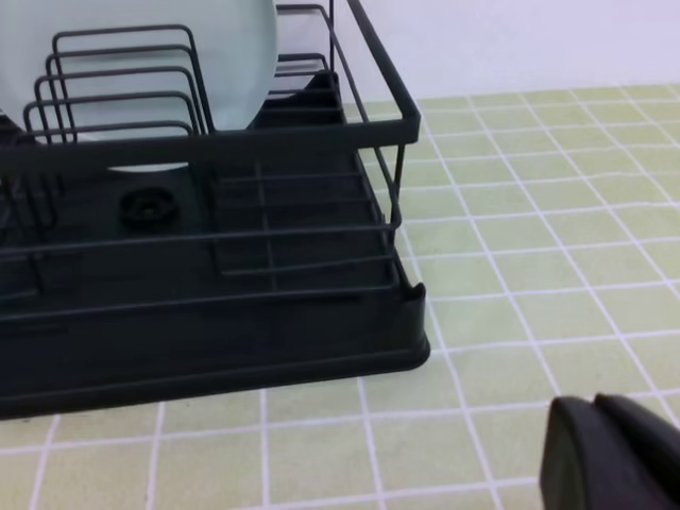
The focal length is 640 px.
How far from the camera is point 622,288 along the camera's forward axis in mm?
369

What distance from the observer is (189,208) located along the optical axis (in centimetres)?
40.0

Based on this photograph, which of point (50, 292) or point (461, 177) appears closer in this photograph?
point (50, 292)

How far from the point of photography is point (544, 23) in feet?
1.729

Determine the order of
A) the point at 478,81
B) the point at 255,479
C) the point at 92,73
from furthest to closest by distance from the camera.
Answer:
the point at 478,81, the point at 92,73, the point at 255,479

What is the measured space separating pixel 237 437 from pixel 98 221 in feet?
0.569

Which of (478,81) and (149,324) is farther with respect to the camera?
(478,81)

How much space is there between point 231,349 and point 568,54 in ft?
1.338

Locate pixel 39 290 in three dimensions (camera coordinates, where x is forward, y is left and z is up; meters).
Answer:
(0.329, 0.146, -0.009)

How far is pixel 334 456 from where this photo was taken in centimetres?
28.0

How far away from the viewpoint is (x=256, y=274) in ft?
1.117

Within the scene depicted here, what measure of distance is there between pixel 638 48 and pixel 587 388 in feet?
1.213

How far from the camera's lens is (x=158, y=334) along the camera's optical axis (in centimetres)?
31.6

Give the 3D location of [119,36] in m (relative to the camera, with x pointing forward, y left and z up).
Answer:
(0.387, 0.124, 0.141)

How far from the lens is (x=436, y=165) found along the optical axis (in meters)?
0.469

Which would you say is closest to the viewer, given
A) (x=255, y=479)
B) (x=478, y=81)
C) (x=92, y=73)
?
(x=255, y=479)

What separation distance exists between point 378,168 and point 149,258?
180 mm

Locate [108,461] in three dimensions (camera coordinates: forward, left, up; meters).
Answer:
(0.276, 0.093, -0.080)

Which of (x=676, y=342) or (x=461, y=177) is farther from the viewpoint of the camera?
(x=461, y=177)

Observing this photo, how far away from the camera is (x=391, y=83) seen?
0.301m

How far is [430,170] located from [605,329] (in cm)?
17.4

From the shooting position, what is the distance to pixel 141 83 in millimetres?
398

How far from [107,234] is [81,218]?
0.025 metres
